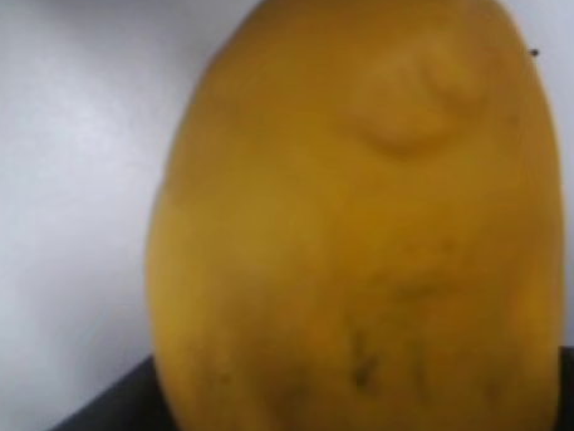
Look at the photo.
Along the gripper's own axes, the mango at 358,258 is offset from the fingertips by 0.2 centimetres left, 4.3 centimetres up and 3.3 centimetres back.
